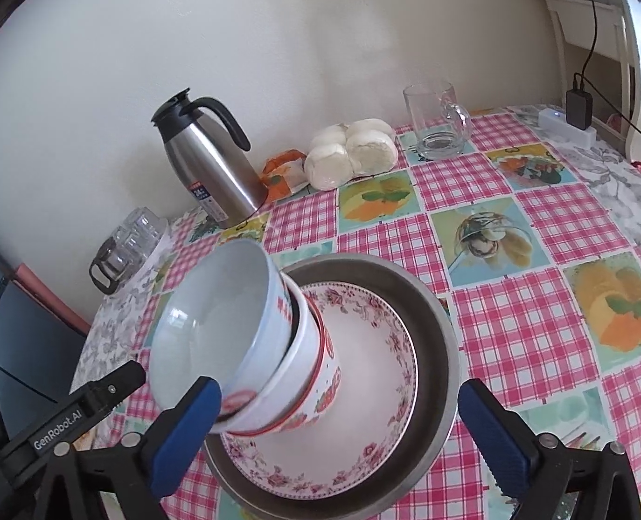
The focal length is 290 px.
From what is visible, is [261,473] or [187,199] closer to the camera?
[261,473]

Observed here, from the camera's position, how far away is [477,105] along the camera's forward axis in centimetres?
50.5

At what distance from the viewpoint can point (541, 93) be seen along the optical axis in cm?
43.6

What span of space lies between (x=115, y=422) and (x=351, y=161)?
583 millimetres

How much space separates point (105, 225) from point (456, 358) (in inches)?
41.87

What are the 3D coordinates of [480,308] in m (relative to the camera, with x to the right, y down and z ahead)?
(0.149, 0.042, 0.235)

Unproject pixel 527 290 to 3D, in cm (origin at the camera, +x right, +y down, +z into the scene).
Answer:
(19.7, 2.3, 22.1)

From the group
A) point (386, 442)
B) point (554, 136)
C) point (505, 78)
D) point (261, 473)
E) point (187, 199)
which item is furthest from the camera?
point (187, 199)

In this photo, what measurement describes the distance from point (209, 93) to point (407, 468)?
706mm

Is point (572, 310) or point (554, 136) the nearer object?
point (572, 310)

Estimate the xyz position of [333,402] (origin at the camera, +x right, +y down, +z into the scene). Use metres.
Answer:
(0.009, 0.109, 0.201)

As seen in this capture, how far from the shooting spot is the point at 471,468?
148 mm

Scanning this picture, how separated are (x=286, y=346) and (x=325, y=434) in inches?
3.93

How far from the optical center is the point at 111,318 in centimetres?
56.6

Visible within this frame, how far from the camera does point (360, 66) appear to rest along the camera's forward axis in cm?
48.9

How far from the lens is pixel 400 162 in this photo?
448 millimetres

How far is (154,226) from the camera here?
67.6 cm

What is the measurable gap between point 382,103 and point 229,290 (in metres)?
0.542

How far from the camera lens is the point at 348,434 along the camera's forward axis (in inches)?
7.05

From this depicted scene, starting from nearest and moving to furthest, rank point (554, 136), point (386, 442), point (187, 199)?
point (386, 442) < point (554, 136) < point (187, 199)

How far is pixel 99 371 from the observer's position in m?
0.453

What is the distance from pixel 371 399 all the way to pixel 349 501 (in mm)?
79

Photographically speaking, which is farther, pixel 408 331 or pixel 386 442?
pixel 408 331
